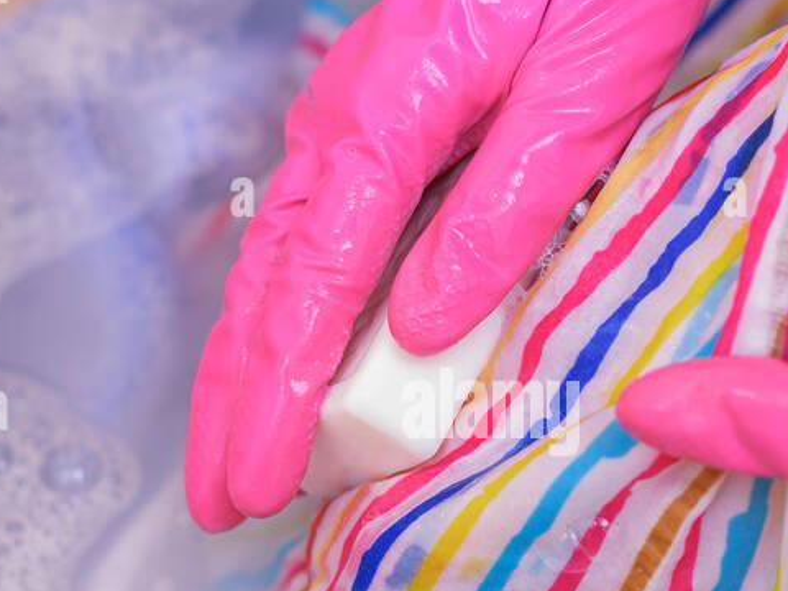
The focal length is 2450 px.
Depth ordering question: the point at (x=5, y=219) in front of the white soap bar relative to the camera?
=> no
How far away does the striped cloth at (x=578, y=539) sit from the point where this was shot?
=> 52.2 cm
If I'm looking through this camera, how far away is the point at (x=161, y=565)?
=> 62.6 cm
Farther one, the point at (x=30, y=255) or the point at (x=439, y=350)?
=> the point at (x=30, y=255)
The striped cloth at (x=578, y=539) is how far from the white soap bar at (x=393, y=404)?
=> 4.9 cm
